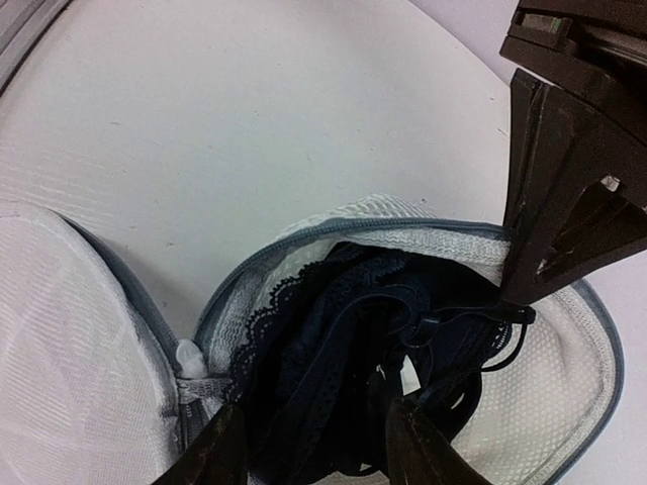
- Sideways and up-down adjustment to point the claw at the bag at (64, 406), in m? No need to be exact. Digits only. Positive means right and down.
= -0.12, +0.04
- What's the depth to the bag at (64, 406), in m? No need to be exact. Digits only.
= 0.13
